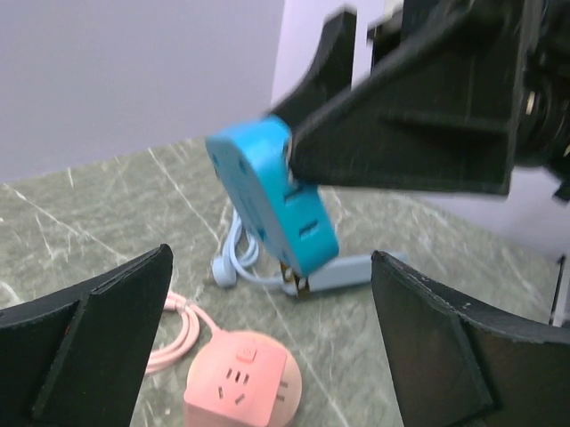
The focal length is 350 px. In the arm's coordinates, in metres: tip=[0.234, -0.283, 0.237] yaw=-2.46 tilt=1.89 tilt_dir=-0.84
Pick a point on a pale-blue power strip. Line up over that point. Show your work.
Pale-blue power strip: pixel (281, 211)
Where the gripper would land: (269, 257)
Error right in the image ≈ -0.001 m
Error up in the image ≈ -0.026 m (as if seen from straight overhead; perspective puts the point's pixel above the landing spot)
Image right, in the arm's axes = (cos(yaw), sin(yaw)) = (cos(-2.46), sin(-2.46)) = (-0.777, -0.630)
Image up, in the arm's axes = (-sin(yaw), cos(yaw)) = (0.630, -0.777)
Move = error right × image right + error up × image up = -0.001 × (-0.777, -0.630) + (-0.026) × (0.630, -0.777) = (-0.016, 0.021) m
Target = tip + move = (0.234, -0.283) + (-0.016, 0.021) = (0.218, -0.262) m
Distance to move = √((-0.016)² + 0.021²) = 0.026 m
Lined up already (within 0.02 m)? 0.026 ≥ 0.02, so no
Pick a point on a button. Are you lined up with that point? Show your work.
Button: pixel (246, 353)
Where the gripper would land: (269, 257)
Error right in the image ≈ -0.001 m
Error up in the image ≈ 0.046 m (as if seen from straight overhead; perspective puts the point's pixel below the landing spot)
Image right, in the arm's axes = (cos(yaw), sin(yaw)) = (cos(-2.46), sin(-2.46)) = (-0.777, -0.630)
Image up, in the arm's axes = (-sin(yaw), cos(yaw)) = (0.630, -0.777)
Move = error right × image right + error up × image up = -0.001 × (-0.777, -0.630) + 0.046 × (0.630, -0.777) = (0.030, -0.035) m
Target = tip + move = (0.234, -0.283) + (0.030, -0.035) = (0.264, -0.318) m
Distance to move = √(0.030² + (-0.035)²) = 0.046 m
Lined up (within 0.02 m)? 0.046 ≥ 0.02, so no
